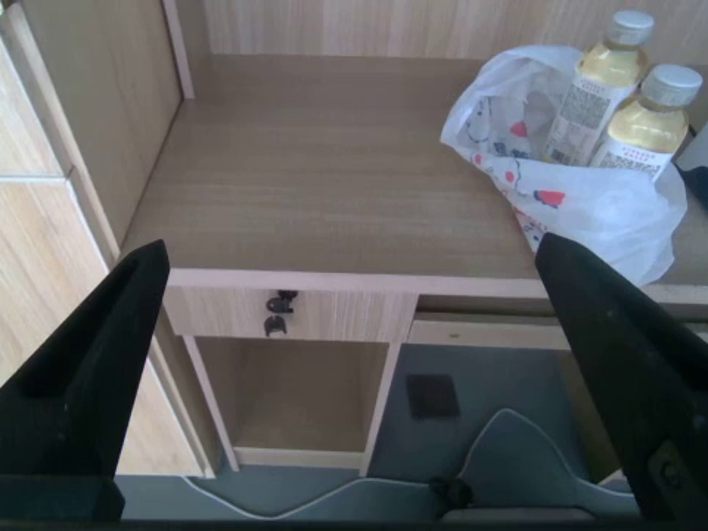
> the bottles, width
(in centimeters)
Best guess: 5.7 centimeters.
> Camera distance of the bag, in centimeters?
Somewhere near 42.8 centimeters.
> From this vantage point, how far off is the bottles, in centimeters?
It's about 41.3 centimeters away.
